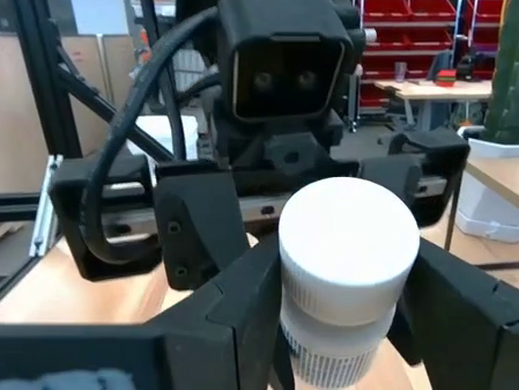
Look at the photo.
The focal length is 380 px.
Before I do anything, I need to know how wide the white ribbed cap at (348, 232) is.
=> 32 mm
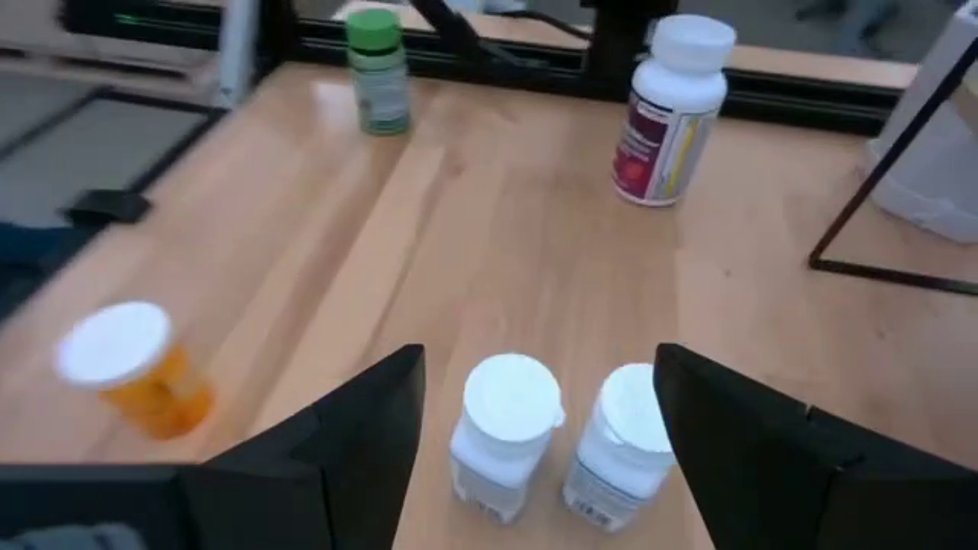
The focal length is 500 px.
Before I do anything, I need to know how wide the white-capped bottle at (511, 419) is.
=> 37 mm
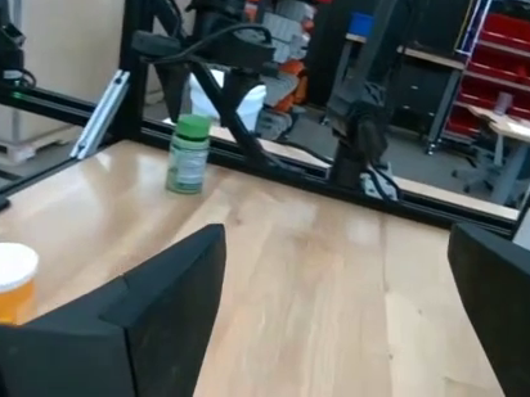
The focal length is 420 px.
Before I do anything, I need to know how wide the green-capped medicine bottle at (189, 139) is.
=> 46 mm
